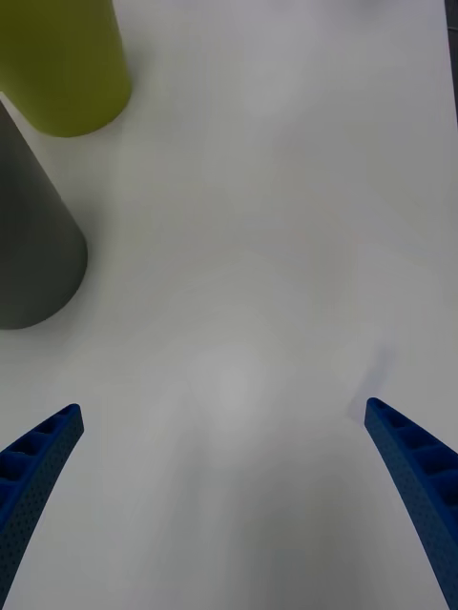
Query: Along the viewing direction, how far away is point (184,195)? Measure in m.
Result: 0.449 metres.
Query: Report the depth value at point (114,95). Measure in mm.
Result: 479 millimetres.
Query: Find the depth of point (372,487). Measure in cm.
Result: 33.5 centimetres.
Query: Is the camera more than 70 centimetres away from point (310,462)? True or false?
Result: False.
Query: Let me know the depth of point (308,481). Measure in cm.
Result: 34.0 centimetres.
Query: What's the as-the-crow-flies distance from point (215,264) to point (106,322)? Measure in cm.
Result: 13.4 centimetres.
